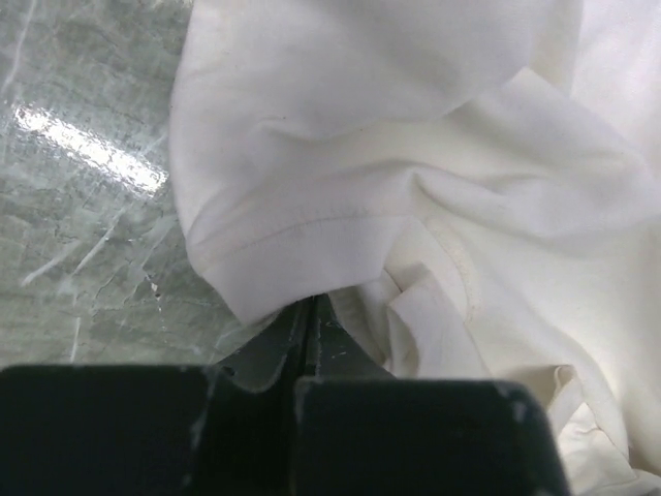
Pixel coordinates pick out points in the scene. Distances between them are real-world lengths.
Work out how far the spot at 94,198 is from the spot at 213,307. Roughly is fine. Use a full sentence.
In the real scene, the spot at 94,198 and the spot at 213,307 are separated by 0.05m, point to point.
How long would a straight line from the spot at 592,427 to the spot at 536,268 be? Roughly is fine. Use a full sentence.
The vector from the spot at 592,427 to the spot at 536,268 has a length of 0.11m.
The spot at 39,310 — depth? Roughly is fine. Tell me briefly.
The spot at 39,310 is at a depth of 0.13m.
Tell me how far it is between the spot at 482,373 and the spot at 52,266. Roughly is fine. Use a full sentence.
The segment joining the spot at 482,373 and the spot at 52,266 has a length of 0.17m.
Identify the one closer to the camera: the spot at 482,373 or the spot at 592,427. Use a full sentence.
Of the spot at 482,373 and the spot at 592,427, the lower depth value goes to the spot at 482,373.
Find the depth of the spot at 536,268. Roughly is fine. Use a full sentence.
The distance between the lens and the spot at 536,268 is 0.17m.
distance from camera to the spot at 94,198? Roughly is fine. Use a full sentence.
The camera sees the spot at 94,198 at a depth of 0.12m.
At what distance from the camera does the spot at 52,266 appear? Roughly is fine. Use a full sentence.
Looking through the camera, the spot at 52,266 is about 0.13m away.
